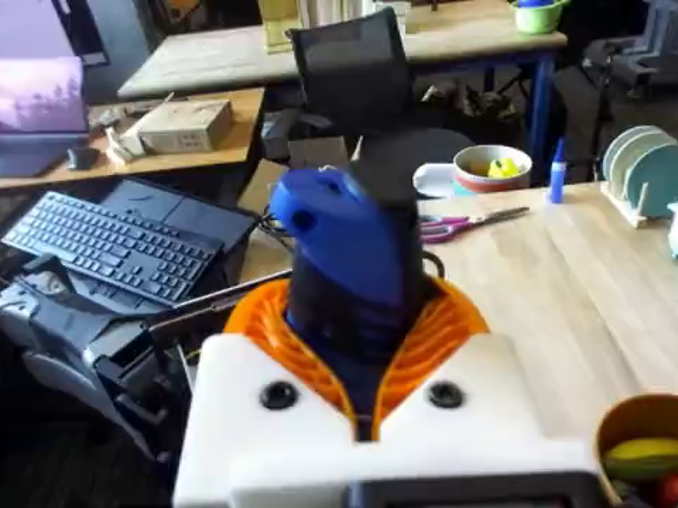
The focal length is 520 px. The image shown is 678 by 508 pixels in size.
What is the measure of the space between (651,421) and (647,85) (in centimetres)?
342.9

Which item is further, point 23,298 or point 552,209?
point 552,209

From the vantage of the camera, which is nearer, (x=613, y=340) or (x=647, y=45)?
(x=613, y=340)

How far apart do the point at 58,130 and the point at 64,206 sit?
0.87 metres

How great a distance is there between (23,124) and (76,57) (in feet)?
0.91

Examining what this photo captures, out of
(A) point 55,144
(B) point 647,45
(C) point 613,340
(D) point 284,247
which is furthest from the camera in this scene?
(B) point 647,45

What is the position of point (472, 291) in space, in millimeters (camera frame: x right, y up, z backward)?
(196, -55, -754)

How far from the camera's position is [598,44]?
3662mm

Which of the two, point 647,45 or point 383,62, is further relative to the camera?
point 647,45

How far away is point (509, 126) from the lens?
2222mm

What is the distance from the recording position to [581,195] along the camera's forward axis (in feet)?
3.12

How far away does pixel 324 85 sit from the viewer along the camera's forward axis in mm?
1799

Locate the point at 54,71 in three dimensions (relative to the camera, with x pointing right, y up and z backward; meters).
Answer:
(-0.880, 0.567, -1.618)

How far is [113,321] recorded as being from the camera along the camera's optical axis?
425 mm

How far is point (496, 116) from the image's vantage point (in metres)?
2.24

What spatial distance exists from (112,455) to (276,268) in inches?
46.01

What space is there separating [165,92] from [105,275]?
1252 millimetres

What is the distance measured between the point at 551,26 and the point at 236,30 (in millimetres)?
1411

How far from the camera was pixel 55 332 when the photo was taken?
0.45 metres

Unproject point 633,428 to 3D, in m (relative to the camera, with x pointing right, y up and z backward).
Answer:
(0.281, -0.167, -0.487)

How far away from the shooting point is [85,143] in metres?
1.56

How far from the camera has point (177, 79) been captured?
74.74 inches

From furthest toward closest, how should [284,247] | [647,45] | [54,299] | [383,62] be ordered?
1. [647,45]
2. [383,62]
3. [284,247]
4. [54,299]
